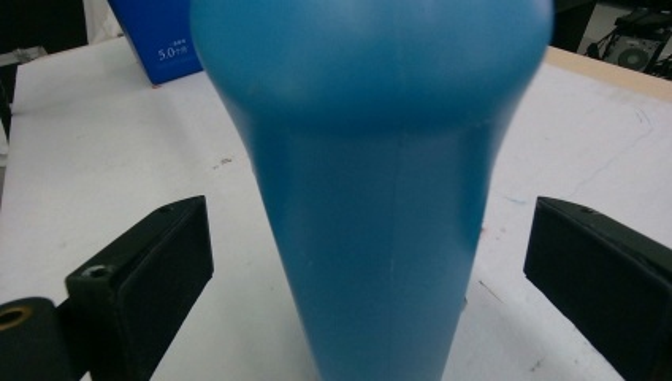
Operator: What's the camera's distance to the blue bottle @ (368, 183)?
Robot: about 44 mm
Operator: How much distance separates the camera from the spot at (482, 242)?
Robot: about 206 mm
Operator: The spot at (113, 19) — depth?
Robot: about 1435 mm
